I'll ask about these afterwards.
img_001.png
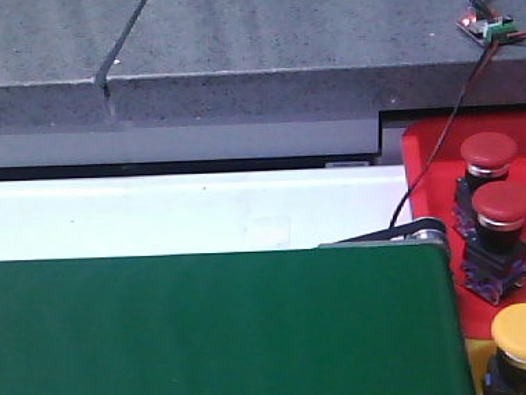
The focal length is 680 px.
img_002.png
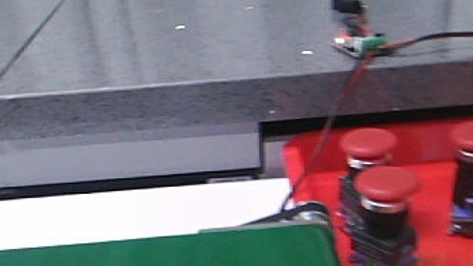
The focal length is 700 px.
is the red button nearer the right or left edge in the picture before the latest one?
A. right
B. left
A.
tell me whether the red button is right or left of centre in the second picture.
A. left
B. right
B.
